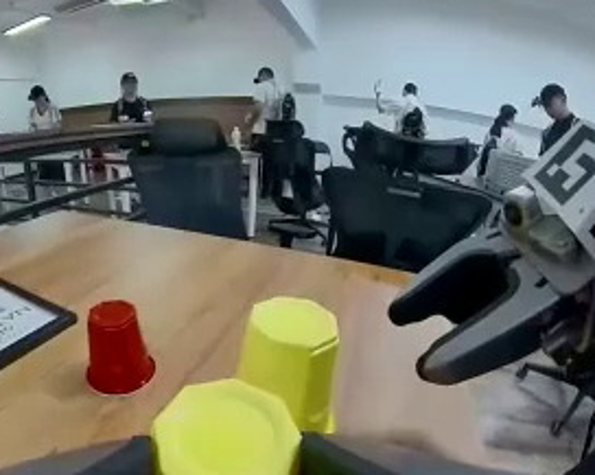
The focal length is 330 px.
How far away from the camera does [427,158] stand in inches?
37.85

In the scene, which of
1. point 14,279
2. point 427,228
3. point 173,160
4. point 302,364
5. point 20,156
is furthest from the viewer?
point 173,160

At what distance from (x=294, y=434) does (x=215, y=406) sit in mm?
26

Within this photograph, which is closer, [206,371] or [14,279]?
[206,371]

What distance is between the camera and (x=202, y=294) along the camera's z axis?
18.75 inches

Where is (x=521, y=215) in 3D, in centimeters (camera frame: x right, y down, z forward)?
(15.7, -1.8, 22.1)

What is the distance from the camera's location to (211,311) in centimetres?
43.6

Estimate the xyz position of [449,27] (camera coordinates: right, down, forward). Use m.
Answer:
(2.041, -2.702, 3.954)

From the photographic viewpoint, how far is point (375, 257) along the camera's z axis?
3.991ft

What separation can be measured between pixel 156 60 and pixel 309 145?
3636 millimetres

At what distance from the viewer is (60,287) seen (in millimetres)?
427

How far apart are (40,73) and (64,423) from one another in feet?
23.28

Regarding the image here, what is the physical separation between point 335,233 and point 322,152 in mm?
3325

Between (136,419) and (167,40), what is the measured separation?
18.213 ft

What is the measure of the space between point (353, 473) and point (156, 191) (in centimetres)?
137.7

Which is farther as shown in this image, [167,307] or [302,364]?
[167,307]

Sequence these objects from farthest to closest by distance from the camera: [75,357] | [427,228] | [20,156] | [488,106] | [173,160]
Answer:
1. [488,106]
2. [173,160]
3. [427,228]
4. [20,156]
5. [75,357]

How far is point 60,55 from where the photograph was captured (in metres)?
4.55

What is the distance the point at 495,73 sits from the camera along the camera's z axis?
398.9 centimetres

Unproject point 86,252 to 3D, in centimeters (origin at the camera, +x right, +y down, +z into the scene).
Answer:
(-41.2, 2.3, 56.2)

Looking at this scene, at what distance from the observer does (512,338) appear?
184 mm

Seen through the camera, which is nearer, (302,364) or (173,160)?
(302,364)

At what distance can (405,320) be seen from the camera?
27.0 cm
